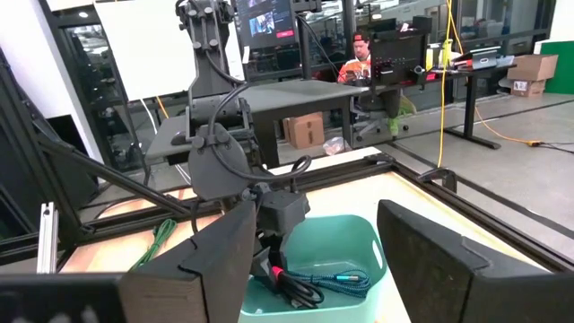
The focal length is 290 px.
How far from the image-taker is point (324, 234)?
43.7 centimetres

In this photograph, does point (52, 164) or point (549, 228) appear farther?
point (549, 228)

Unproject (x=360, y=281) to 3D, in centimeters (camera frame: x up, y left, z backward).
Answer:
(-16.7, -9.4, -40.3)

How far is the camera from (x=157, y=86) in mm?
2754

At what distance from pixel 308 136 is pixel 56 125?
8.324 feet

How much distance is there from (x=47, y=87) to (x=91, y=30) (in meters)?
0.73

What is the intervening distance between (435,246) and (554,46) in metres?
5.53

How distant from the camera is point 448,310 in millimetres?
66

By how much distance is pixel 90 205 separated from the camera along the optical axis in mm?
2695

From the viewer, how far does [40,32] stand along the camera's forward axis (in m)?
2.55

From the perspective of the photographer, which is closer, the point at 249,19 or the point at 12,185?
the point at 249,19

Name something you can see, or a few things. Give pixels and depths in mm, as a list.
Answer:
- table [309, 95]: 1093 mm

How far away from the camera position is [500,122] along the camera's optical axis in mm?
3362

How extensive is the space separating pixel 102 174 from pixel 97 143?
3110mm

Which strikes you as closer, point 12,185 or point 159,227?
point 159,227

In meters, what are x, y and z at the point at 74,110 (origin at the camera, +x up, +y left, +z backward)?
(0.489, 2.134, -2.816)

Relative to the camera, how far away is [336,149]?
2815mm

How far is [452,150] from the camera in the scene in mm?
2847
